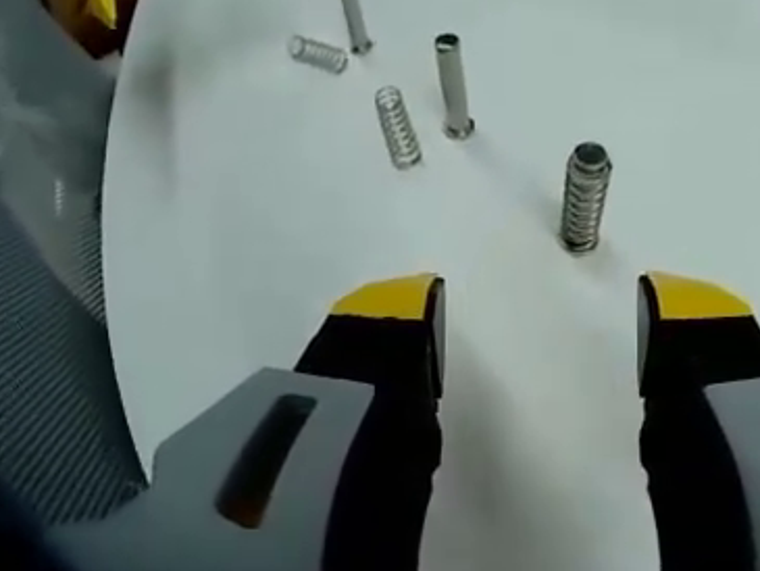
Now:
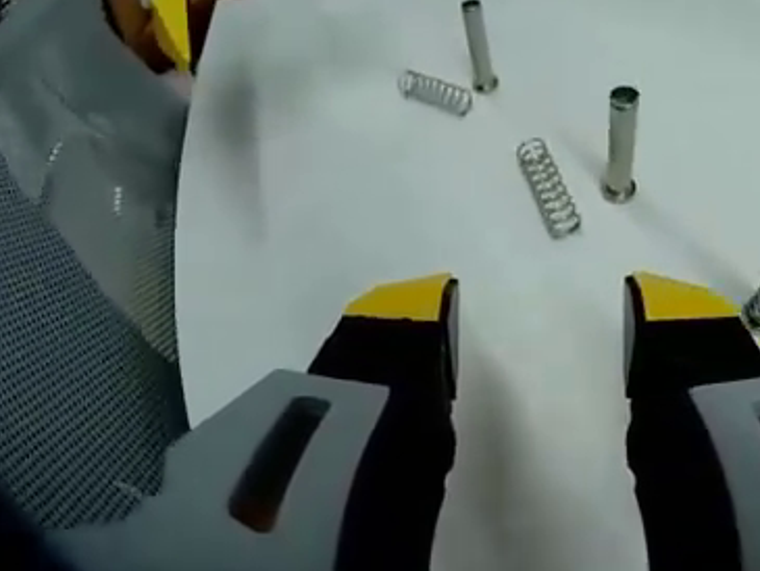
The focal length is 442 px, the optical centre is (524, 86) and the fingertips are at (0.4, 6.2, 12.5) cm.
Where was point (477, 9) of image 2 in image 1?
out of view
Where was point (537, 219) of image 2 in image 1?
[387, 155]
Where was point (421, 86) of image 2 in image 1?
[308, 50]
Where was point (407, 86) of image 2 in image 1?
[295, 50]
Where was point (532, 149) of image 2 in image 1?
[386, 95]
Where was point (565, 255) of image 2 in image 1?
[408, 184]
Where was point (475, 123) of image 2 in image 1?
[349, 80]
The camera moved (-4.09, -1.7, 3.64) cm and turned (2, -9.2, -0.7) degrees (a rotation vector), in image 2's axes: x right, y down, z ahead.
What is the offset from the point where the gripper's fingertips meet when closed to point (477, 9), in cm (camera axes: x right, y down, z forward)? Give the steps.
Same point in image 1: out of view, so can't triangulate
Estimated depth ≈ 24.3 cm
Right of the camera = (x - centre x) · depth / focal length = (477 - 524) · 24.3 / 442 = -2.6 cm
Down from the camera = (y - centre y) · depth / focal length = (9 - 86) · 24.3 / 442 = -4.2 cm
Offset = (right, down, depth) - fingertips = (-2.6, -4.2, 24.3) - (0.4, 6.2, 12.5) = (-3.0, -10.4, 11.8) cm
Would closing now pinch that exact spot? no
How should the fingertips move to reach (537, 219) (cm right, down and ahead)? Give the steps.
Same point in image 1: (387, 155)
Lens distortion: small
With the camera's turn undone = (387, 155) rotated by (-2, 9.2, 0.7) degrees = (460, 167)
Parallax in x = 460 - 537 = -77 px
Pixels from centre = 460 - 524 = -64 px
Depth = (focal length · move right - pixels from centre · move ahead) / parallax = (442 · (-4.09) - (-64) · 3.64) / (-77) = (-1807.78 - (-232.96)) / (-77) = -1574.82 / (-77) = 20.5 cm
Right of the camera ≈ 0.6 cm
Down from the camera ≈ 6.4 cm
Offset = (right, down, depth) - fingertips = (0.6, 6.4, 20.5) - (0.4, 6.2, 12.5) = (0.2, 0.2, 8.0) cm
Would closing now pinch that exact spot? no
